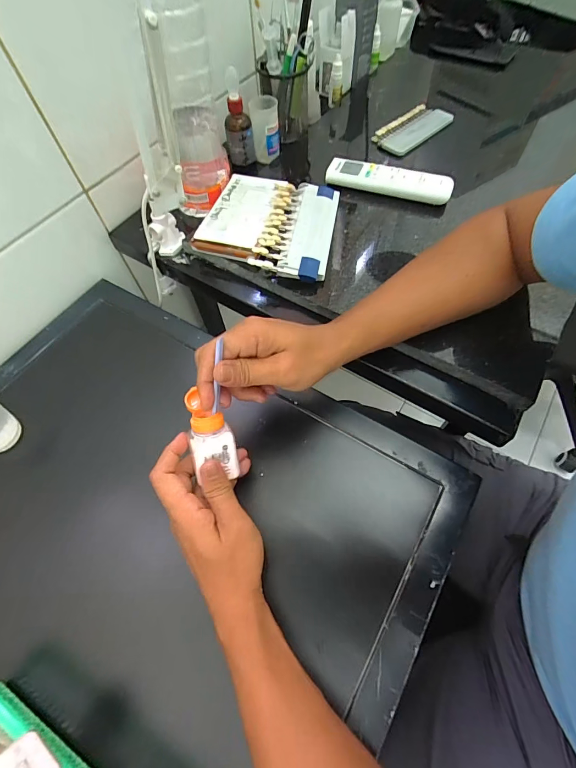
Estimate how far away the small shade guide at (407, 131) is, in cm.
59.7
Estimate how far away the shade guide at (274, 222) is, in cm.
48.0
